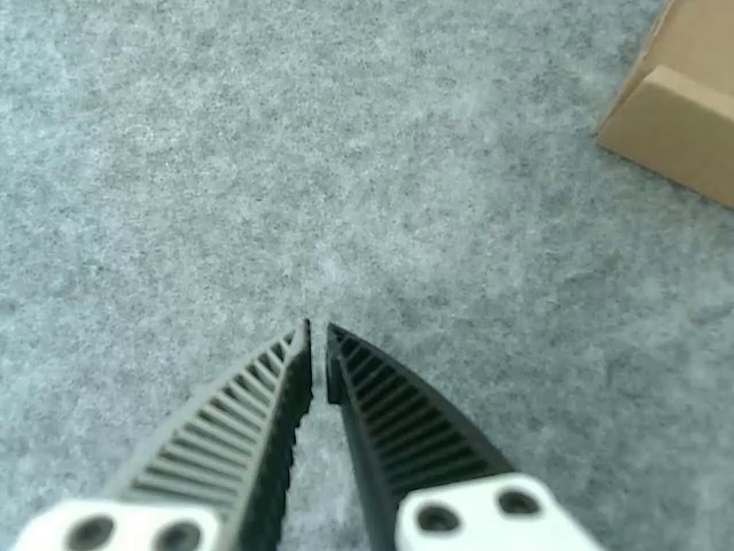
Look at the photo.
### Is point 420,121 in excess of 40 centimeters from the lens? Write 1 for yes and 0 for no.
0

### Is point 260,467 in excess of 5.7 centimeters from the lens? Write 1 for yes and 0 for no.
1

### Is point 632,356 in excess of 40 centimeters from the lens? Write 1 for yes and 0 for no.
0

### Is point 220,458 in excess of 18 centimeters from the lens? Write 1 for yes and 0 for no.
0

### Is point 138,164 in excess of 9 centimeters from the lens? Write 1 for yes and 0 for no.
1

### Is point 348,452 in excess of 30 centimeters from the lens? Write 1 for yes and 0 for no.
0

